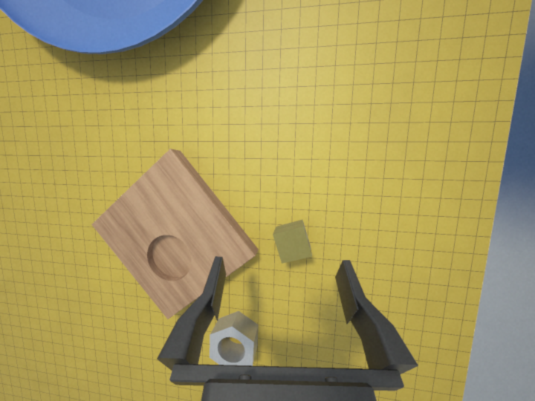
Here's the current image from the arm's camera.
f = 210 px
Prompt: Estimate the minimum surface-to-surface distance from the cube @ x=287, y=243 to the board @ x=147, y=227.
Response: around 2 centimeters

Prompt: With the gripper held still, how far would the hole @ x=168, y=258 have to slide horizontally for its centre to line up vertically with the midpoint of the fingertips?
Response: around 10 centimeters

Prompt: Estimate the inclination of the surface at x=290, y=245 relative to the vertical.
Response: around 90 deg

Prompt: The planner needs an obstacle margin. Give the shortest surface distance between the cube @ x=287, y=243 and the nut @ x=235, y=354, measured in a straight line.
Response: around 7 centimeters

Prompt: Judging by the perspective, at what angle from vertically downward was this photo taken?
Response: around 11 deg

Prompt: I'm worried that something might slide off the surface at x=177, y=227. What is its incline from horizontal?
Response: around 0 deg

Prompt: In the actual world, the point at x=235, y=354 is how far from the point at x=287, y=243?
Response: around 12 centimeters

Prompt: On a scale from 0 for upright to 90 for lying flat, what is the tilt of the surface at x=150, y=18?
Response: around 73 deg

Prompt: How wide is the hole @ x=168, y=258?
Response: around 4 centimeters

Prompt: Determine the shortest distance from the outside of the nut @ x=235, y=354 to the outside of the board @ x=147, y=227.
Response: around 3 centimeters

